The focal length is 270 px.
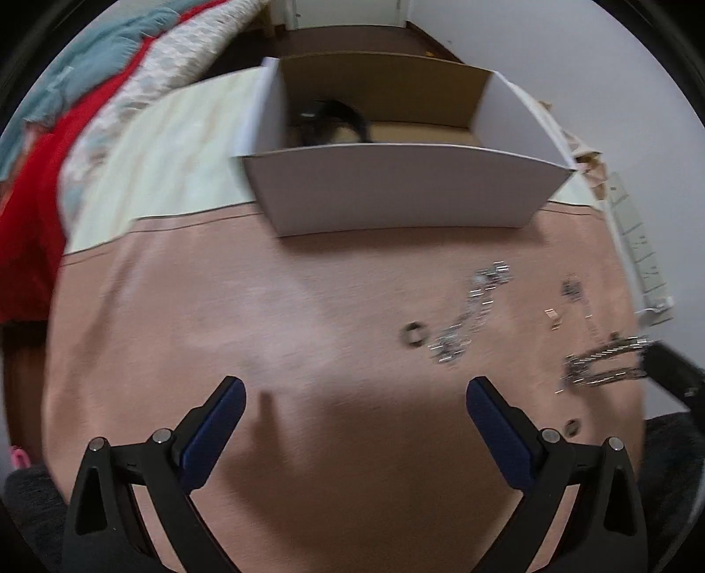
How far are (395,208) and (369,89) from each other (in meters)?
0.11

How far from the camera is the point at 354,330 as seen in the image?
0.464ft

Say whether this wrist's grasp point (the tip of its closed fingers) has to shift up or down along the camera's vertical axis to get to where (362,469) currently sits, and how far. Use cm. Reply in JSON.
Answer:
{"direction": "down", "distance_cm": 5.3}

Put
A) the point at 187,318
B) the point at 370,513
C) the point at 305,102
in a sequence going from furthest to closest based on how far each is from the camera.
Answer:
1. the point at 305,102
2. the point at 187,318
3. the point at 370,513

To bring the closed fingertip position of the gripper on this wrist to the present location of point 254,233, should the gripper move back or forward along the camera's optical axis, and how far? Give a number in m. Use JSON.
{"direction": "forward", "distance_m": 0.026}

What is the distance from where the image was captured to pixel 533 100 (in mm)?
237

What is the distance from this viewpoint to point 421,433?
12.6cm

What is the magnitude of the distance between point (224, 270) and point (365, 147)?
4.23 inches

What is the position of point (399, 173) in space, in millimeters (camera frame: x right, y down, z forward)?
(20, -57, 111)

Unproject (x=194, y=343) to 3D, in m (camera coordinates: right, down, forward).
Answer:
(-0.092, 0.026, 0.134)

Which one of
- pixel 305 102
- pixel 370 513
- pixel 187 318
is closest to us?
pixel 370 513

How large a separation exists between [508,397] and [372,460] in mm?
86

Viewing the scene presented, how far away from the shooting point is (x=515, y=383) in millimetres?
135

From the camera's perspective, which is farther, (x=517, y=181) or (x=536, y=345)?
(x=536, y=345)

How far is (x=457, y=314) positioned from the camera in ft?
0.48

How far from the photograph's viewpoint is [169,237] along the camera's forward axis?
0.504 ft

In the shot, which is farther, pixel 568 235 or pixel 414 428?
pixel 568 235

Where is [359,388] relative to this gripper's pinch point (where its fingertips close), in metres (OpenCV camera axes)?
(0.002, 0.011, 0.002)

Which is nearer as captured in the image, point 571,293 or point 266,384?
point 266,384

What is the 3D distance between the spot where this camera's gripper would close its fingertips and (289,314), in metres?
0.05

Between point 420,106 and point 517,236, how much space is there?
0.13 meters

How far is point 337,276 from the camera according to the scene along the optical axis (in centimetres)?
15.1

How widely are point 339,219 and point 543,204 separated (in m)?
0.13

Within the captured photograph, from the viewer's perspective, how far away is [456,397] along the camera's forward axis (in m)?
0.13

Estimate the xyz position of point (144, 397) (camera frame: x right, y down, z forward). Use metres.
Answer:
(-0.130, 0.061, 0.121)

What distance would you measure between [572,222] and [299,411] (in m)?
0.26

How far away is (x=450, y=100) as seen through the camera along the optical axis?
0.557ft
